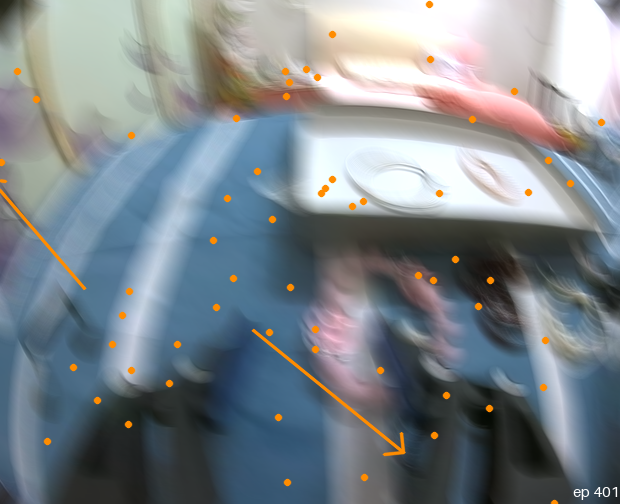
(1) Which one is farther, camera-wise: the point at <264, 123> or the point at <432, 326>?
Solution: the point at <264, 123>
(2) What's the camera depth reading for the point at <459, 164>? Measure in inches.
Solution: around 9.0 inches
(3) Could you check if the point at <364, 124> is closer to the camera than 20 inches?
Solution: yep
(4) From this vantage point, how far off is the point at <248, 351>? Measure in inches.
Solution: around 4.0 inches
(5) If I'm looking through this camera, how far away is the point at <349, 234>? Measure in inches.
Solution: around 5.6 inches
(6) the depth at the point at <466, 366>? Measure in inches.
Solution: around 4.1 inches
